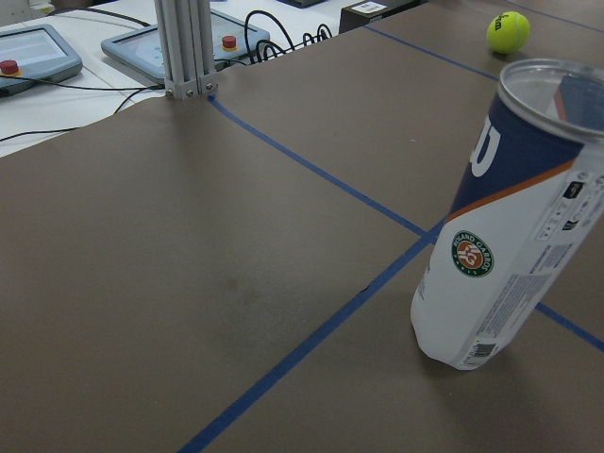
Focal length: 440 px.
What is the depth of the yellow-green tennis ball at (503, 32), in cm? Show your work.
Actual span ~ 6.7 cm
Opposite edges: (487, 32), (528, 32)
Span in pixels = 528 - 487 = 41 px
Depth = focal length * actual span / span in pixels = 440 * 6.7 / 41 = 71.9 cm
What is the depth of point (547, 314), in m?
0.378
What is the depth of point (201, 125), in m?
0.554
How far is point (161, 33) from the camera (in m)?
0.536
